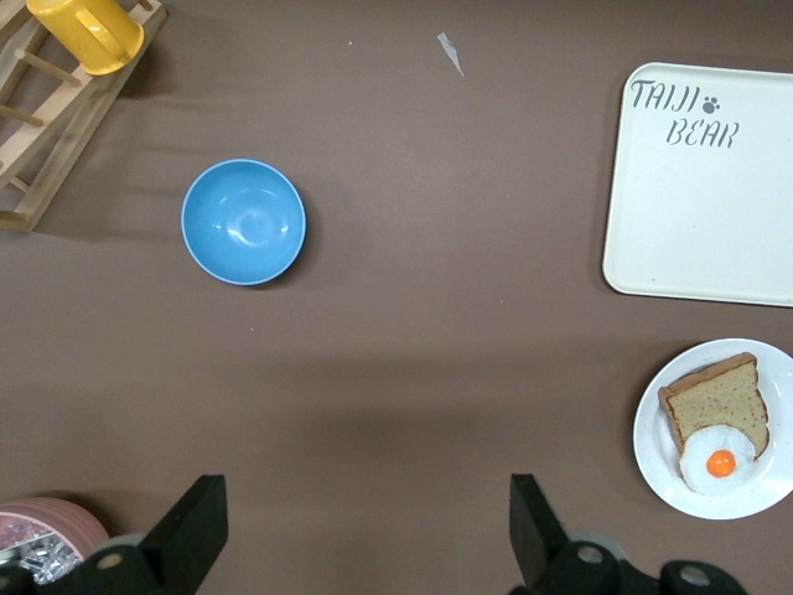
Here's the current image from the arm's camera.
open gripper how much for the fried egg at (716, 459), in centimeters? 8.6 centimeters
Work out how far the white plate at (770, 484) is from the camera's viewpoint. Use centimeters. 56.8 centimeters
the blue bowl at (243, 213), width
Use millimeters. 135 millimeters
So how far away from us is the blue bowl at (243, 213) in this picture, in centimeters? 56.2 centimeters
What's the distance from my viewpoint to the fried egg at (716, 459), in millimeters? 558 millimeters
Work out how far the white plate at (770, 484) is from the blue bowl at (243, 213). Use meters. 0.702 meters
